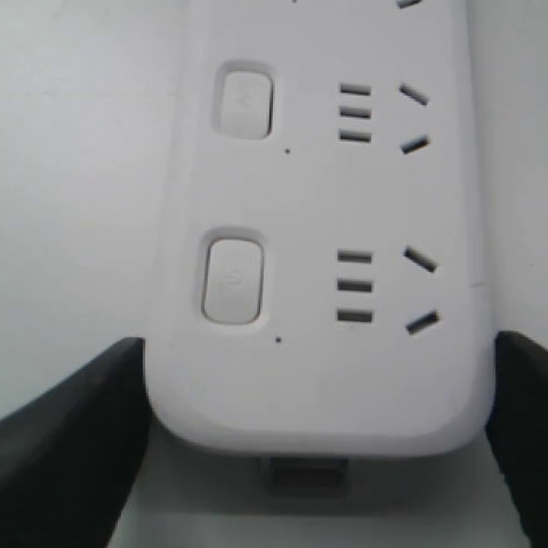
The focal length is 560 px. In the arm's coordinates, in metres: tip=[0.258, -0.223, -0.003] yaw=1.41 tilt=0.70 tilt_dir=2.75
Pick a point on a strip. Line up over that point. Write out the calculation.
Strip: pixel (316, 388)
Going straight down, the gripper lands at: (322, 398)
Error right in the image ≈ -0.004 m
Error up in the image ≈ 0.000 m
Image right, in the arm's axes = (cos(yaw), sin(yaw)) = (cos(1.41), sin(1.41)) = (0.160, 0.987)
Image up, in the arm's axes = (-sin(yaw), cos(yaw)) = (-0.987, 0.160)
Move = error right × image right + error up × image up = -0.004 × (0.160, 0.987) + 0.000 × (-0.987, 0.160) = (-0.001, -0.004) m
Target = tip + move = (0.258, -0.223) + (-0.001, -0.004) = (0.257, -0.227) m
Length of the move = √((-0.001)² + (-0.004)²) = 0.004 m
Lined up already (within 0.02 m)? 0.004 < 0.02, so yes
